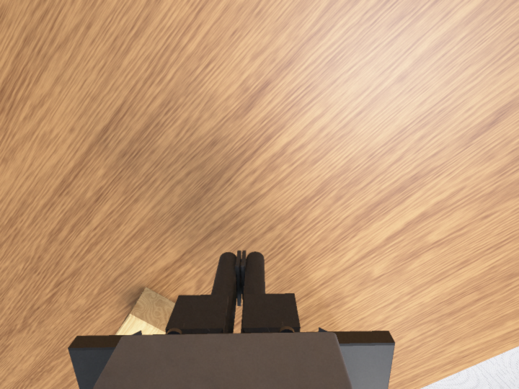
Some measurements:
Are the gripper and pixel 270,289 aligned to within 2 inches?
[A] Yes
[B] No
B
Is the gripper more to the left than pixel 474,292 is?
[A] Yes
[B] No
A
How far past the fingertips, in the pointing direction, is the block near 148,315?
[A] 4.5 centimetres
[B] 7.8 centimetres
B
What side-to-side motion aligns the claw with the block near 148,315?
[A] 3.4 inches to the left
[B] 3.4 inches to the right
A
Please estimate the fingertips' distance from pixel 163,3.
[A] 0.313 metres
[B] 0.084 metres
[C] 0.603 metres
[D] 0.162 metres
D
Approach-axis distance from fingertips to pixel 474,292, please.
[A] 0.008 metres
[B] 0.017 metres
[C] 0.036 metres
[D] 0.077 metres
D
